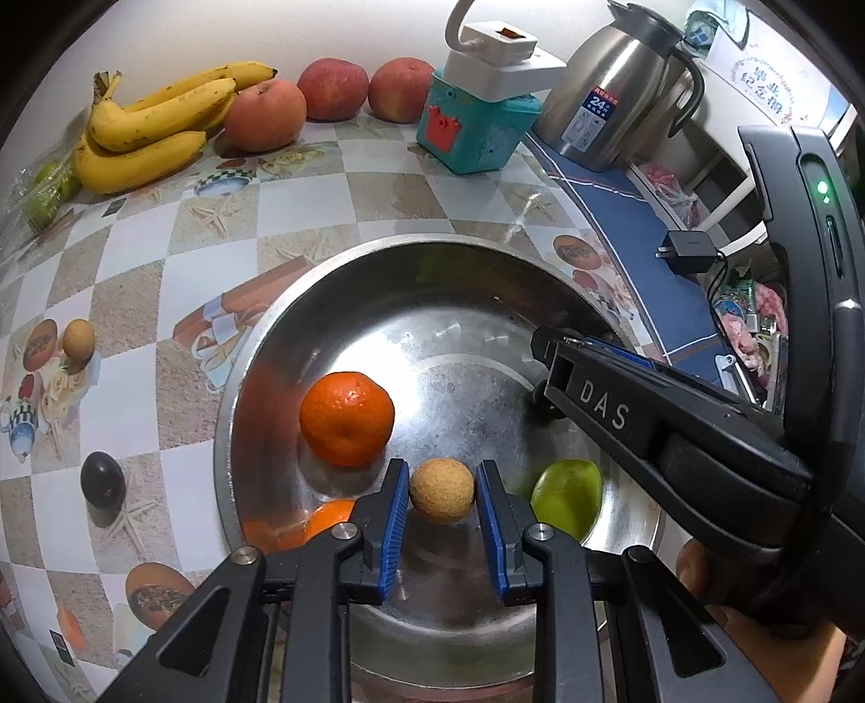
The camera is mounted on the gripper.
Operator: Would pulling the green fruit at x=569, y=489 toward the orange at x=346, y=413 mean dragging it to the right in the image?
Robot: no
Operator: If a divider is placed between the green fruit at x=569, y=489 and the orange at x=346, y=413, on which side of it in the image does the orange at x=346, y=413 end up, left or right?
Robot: left
